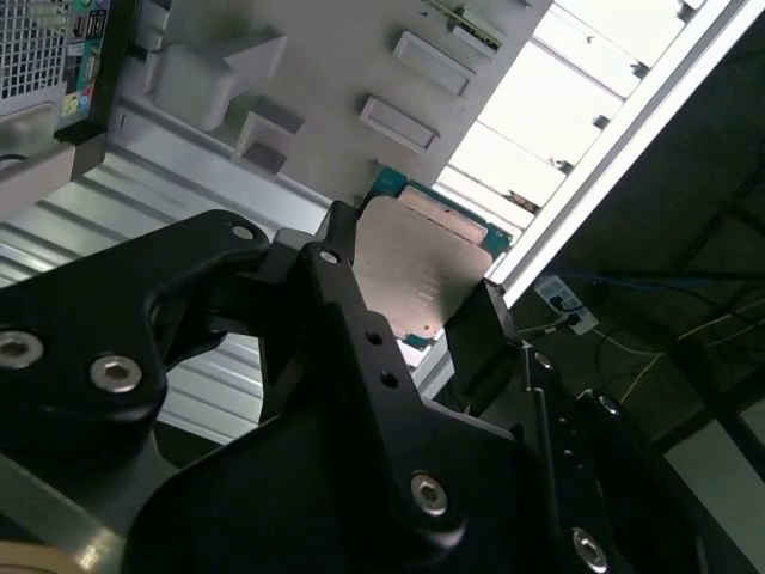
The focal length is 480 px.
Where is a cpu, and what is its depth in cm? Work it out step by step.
Position in the image: (424, 269)
Opposite edges: (358, 215), (464, 299)
Apparent size = sqrt((464 - 358)^2 + (299 - 215)^2) = 135 px
Real size ≈ 4.4 cm
Depth = focal length * real size / apparent size = 480 * 4.4 / 135 = 15.6 cm
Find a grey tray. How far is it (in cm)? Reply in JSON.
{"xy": [360, 61], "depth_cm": 32.5}
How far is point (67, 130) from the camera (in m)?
0.32
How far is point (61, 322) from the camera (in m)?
0.06
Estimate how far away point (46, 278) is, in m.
0.07
